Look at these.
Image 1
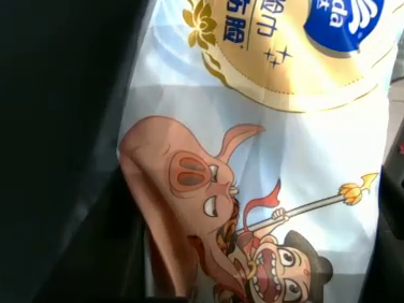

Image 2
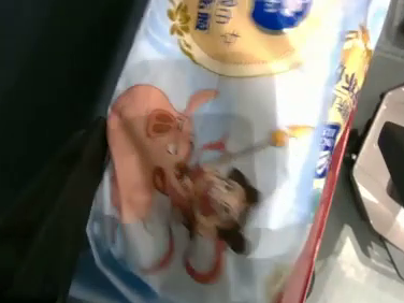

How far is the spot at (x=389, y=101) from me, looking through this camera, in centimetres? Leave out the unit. 88.8
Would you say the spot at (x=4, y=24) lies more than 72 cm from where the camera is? No
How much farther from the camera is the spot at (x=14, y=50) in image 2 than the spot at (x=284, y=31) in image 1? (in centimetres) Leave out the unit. 20.3
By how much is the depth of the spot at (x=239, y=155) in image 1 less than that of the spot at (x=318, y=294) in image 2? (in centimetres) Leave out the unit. 93.8
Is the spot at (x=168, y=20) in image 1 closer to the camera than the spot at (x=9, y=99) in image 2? Yes
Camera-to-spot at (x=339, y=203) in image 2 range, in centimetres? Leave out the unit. 105.0
